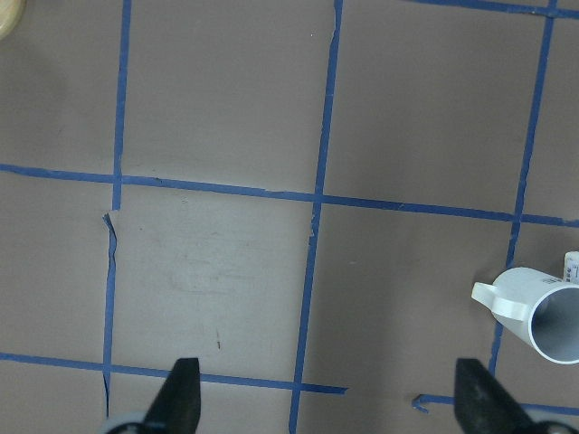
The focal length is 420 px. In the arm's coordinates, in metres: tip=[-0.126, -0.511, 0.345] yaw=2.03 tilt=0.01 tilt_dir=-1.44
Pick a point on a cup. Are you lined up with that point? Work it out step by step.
Cup: pixel (543, 321)
Spot straight below the gripper: (304, 236)
Error right in the image ≈ 0.284 m
Error up in the image ≈ -0.103 m
Image right, in the arm's axes = (cos(yaw), sin(yaw)) = (cos(2.03), sin(2.03)) = (-0.443, 0.896)
Image up, in the arm's axes = (-sin(yaw), cos(yaw)) = (-0.896, -0.443)
Move = error right × image right + error up × image up = 0.284 × (-0.443, 0.896) + (-0.103) × (-0.896, -0.443) = (-0.034, 0.300) m
New position = tip + move = (-0.126, -0.511) + (-0.034, 0.300) = (-0.160, -0.211) m
Length of the move = √((-0.034)² + 0.300²) = 0.302 m
Lined up (within 0.02 m)? 0.302 ≥ 0.02, so no
